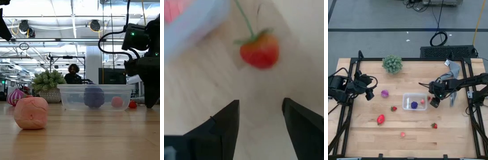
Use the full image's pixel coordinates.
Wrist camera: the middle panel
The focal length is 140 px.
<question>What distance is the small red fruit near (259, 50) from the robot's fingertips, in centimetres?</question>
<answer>4.4 centimetres, roughly.</answer>
